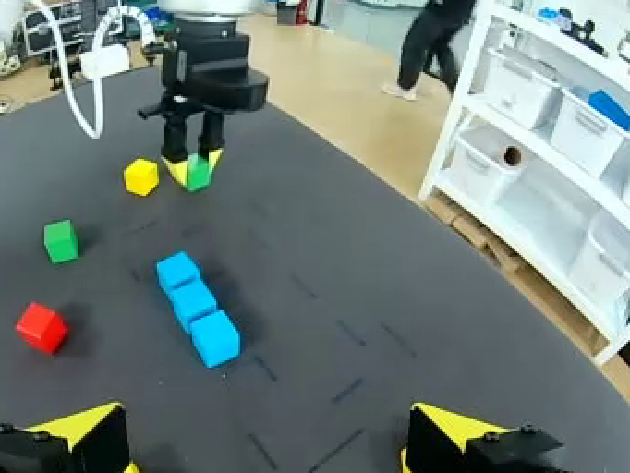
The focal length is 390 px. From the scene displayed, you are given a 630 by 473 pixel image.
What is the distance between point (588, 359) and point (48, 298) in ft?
1.952

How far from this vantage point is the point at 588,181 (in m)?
1.116

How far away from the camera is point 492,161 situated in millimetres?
1413

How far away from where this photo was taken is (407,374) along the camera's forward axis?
32.4 centimetres

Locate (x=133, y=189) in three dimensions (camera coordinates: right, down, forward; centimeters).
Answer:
(-21.8, -6.1, 43.8)

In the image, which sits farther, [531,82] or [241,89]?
[531,82]

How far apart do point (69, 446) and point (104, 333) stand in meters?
0.272

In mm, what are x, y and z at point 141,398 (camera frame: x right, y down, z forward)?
(-136, 126, 267)

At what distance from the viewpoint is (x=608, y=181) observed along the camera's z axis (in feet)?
3.701

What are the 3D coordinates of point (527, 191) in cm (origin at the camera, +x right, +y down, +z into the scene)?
(103.2, -23.9, 169.2)

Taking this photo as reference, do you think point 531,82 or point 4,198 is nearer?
point 4,198

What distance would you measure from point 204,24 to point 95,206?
0.823ft

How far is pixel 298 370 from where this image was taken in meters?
0.311

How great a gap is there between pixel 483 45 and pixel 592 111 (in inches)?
19.24

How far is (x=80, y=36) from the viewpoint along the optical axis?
1947mm

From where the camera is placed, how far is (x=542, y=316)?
1.311ft

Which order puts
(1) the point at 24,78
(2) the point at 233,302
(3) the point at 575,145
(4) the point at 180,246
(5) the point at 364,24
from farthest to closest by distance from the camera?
(5) the point at 364,24 → (1) the point at 24,78 → (3) the point at 575,145 → (4) the point at 180,246 → (2) the point at 233,302

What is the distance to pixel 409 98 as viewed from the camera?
2698mm

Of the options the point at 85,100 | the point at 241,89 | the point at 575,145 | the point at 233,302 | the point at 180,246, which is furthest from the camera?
the point at 575,145

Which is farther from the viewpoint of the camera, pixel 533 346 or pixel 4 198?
pixel 4 198

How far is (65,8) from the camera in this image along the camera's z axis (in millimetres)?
2347

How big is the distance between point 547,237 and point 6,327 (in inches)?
69.56

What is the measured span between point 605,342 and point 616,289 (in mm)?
313
